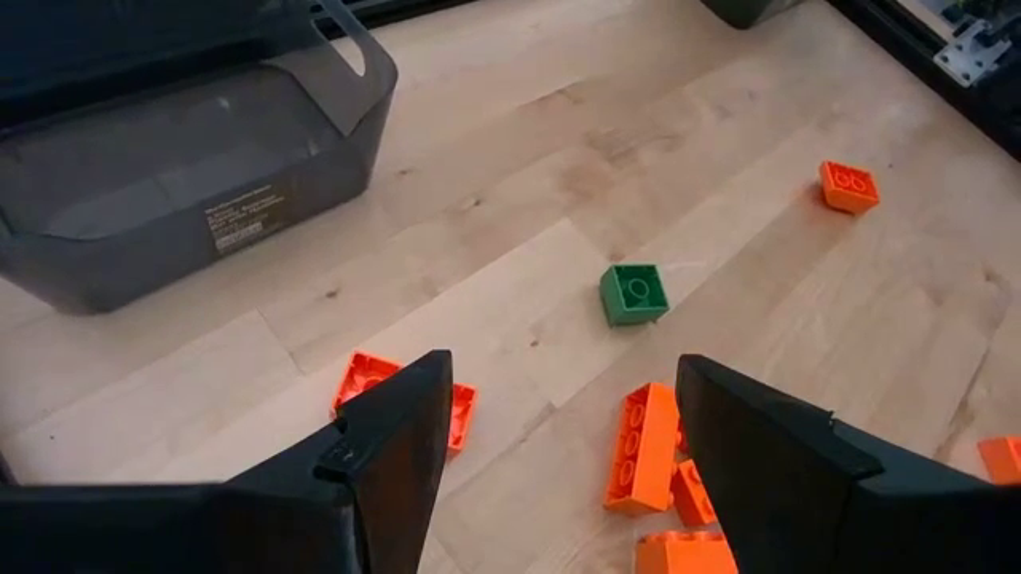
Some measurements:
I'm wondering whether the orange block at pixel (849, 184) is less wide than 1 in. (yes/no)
no
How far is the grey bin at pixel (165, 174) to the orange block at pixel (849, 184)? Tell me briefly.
19.7 in or so.
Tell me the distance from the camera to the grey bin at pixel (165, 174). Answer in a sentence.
The depth is 11.6 in.
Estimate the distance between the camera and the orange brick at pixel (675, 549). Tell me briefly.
About 9.7 in from the camera.
